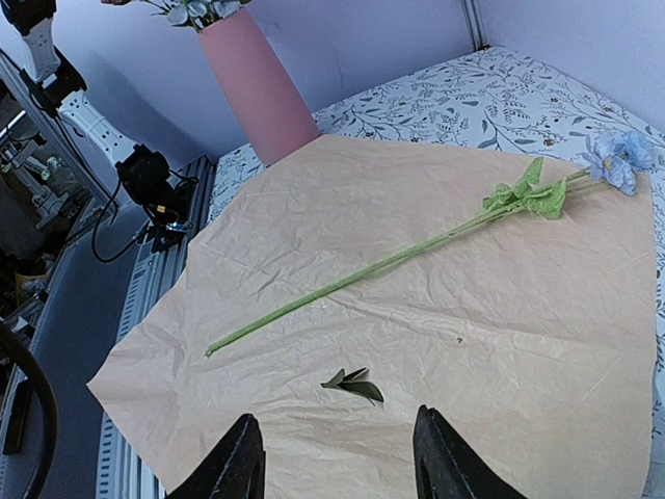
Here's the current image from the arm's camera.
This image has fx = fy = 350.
Prompt: In which direction, rightward or leftward from the camera, would a sideways sweep of the green leaf at 338,378 bring it into contact with the stem at 488,217?
Response: Rightward

Prompt: To centre the stem at 488,217 by extending the frame, which side should I extend, left or right?
Response: Right

Prompt: To tow the paper at 515,330 closer to the centre of the photo, which side of it should the rope be tied to, right or left?
Response: Left

Prompt: In a horizontally flipped, selfie-style version of this photo, is the paper at 515,330 on the right or left?
Response: Left

Prompt: In a coordinate system for this image where y increases upward, would the stem at 488,217 get a higher y value than the green leaf at 338,378?
Response: Yes

